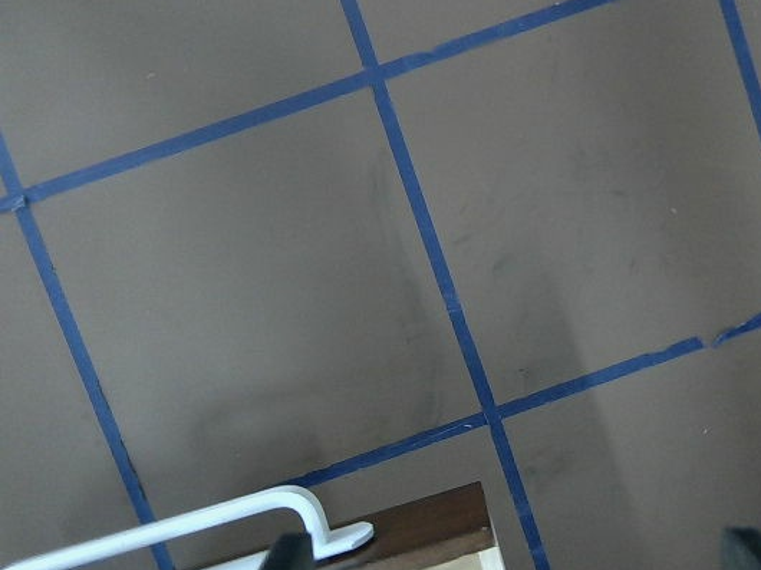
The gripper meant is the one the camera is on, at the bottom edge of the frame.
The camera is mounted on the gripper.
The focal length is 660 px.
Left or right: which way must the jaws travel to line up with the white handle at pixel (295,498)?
left
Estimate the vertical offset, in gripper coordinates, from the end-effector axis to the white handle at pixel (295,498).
0.046 m down
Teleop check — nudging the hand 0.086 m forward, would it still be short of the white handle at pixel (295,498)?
yes
